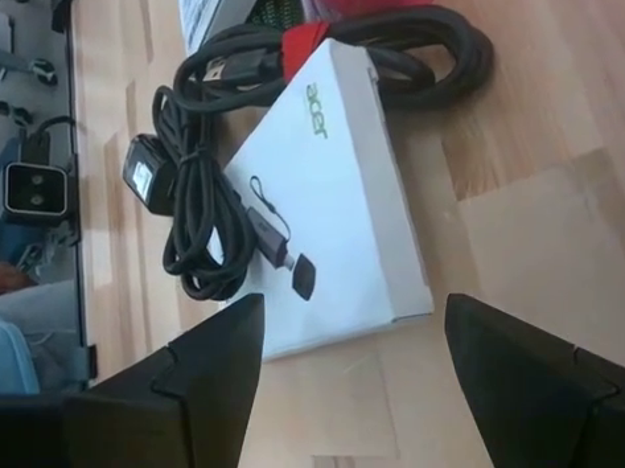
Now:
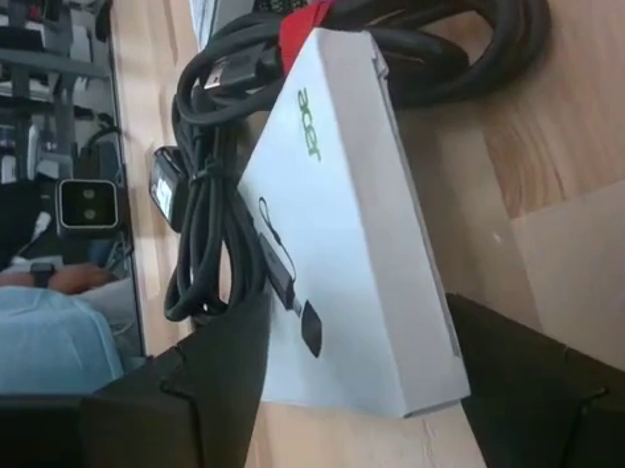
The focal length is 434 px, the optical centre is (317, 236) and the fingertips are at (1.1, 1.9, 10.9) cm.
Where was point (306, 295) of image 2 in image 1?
[301, 250]
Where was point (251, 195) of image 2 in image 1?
[241, 175]
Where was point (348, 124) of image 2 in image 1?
[352, 112]
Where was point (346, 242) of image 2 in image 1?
[349, 201]
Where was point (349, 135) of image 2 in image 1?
[353, 120]
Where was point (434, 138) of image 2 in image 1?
[402, 137]
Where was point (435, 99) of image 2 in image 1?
[409, 105]
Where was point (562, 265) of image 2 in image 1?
[495, 235]
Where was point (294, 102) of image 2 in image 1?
[300, 94]
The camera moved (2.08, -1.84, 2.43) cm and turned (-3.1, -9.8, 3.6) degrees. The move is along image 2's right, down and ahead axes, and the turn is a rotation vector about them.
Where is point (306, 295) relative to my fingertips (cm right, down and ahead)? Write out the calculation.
Same point in image 1: (301, 250)
Lens distortion: small
Corrected for the turn = (301, 250) rotated by (3.1, 9.8, -3.6) degrees = (376, 225)
Disparity in x = 376 - 306 = 70 px
Pixels from centre = 376 - 317 = 59 px
Depth = (focal length × move right - pixels from centre × move ahead) / disparity = (434 × 2.08 - 59 × 2.43) / 70 = (902.72 - 143.37) / 70 = 759.35 / 70 = 10.8 cm
Right of the camera = (x - centre x) × depth / focal length = (306 - 317) × 10.8 / 434 = -0.3 cm
Down from the camera = (y - centre y) × depth / focal length = (295 - 236) × 10.8 / 434 = 1.5 cm
Offset = (right, down, depth) - fingertips = (-0.3, 1.5, 10.8) - (1.1, 1.9, 10.9) = (-1.4, -0.4, -0.1) cm
Between the fingers? yes
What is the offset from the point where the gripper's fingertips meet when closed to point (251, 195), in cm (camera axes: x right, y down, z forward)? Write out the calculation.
Same point in image 1: (241, 175)
Lens distortion: small
Corrected for the turn = (241, 175) rotated by (3.1, 9.8, -3.6) degrees = (311, 155)
Disparity in x = 311 - 251 = 60 px
Pixels from centre = 311 - 317 = -6 px
Depth = (focal length × move right - pixels from centre × move ahead) / disparity = (434 × 2.08 - (-6) × 2.43) / 60 = (902.72 - (-14.58)) / 60 = 917.3 / 60 = 15.3 cm
Right of the camera = (x - centre x) × depth / focal length = (251 - 317) × 15.3 / 434 = -2.3 cm
Down from the camera = (y - centre y) × depth / focal length = (195 - 236) × 15.3 / 434 = -1.4 cm
Offset = (right, down, depth) - fingertips = (-2.3, -1.4, 15.3) - (1.1, 1.9, 10.9) = (-3.4, -3.3, 4.4) cm
Between the fingers? no
